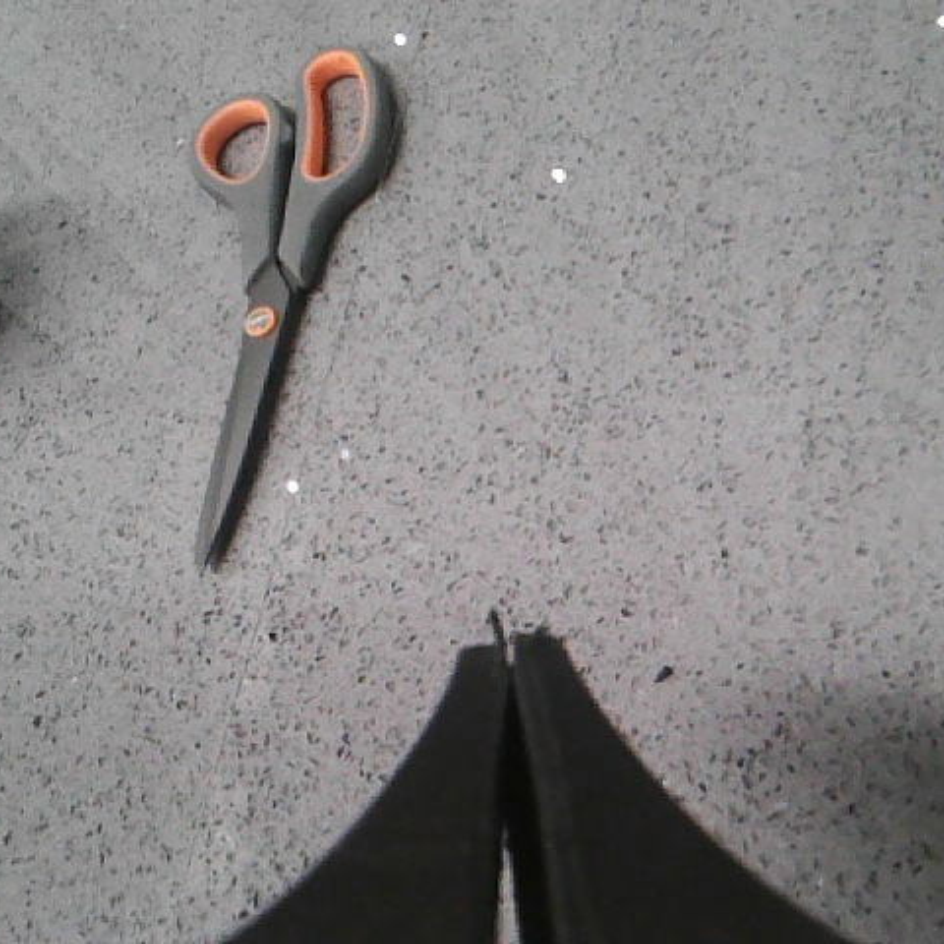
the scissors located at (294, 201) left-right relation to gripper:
left
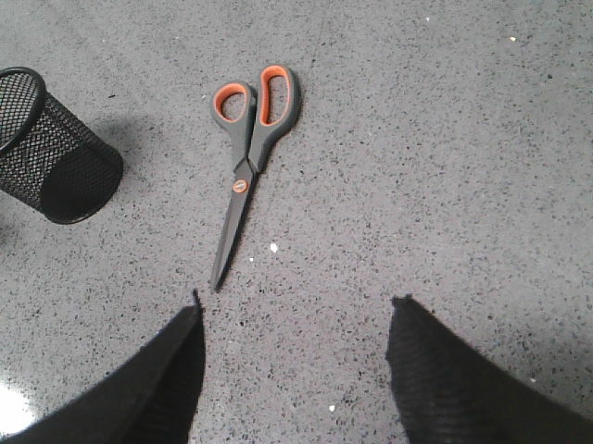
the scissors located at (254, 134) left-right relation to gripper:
left
